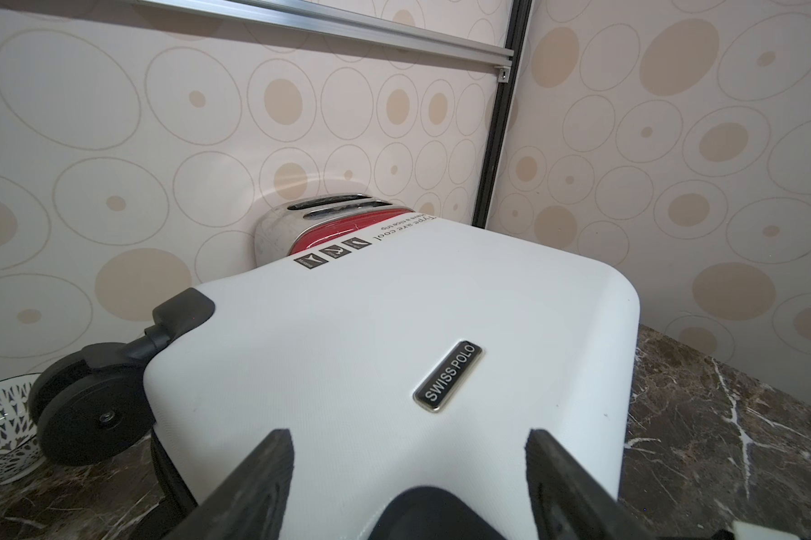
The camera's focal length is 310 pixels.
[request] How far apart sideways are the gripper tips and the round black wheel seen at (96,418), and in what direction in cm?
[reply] 18.2 left
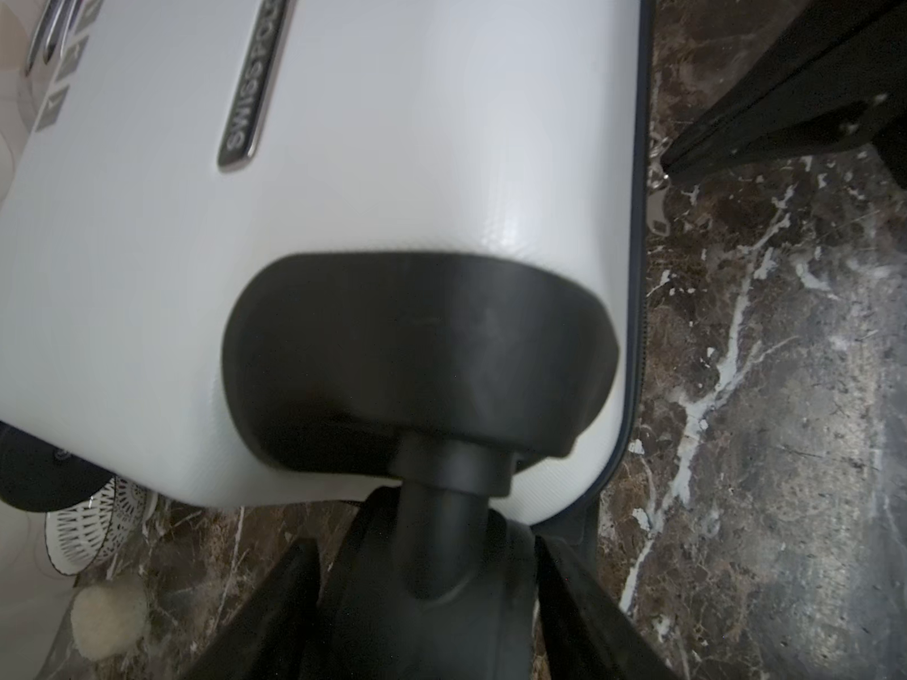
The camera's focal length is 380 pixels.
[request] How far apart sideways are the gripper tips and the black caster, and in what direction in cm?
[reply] 19.7 left
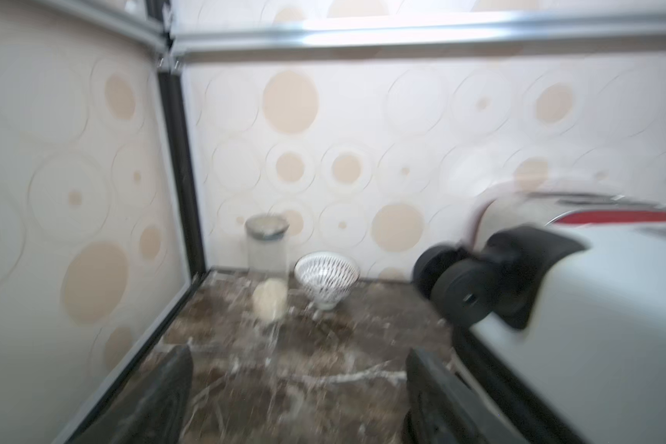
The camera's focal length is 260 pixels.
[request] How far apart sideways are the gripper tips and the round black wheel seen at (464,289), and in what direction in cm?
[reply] 13.5 right
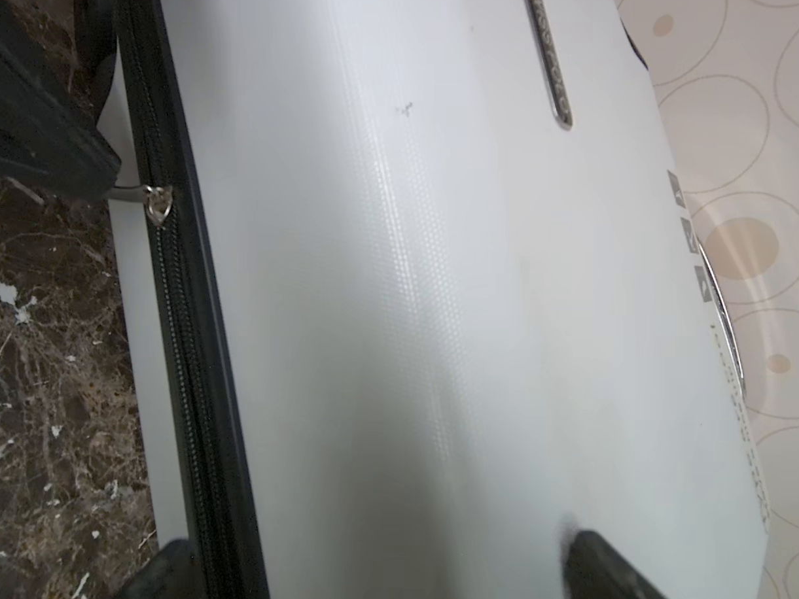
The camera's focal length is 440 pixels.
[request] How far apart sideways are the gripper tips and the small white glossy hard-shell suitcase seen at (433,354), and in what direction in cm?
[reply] 0.9 right
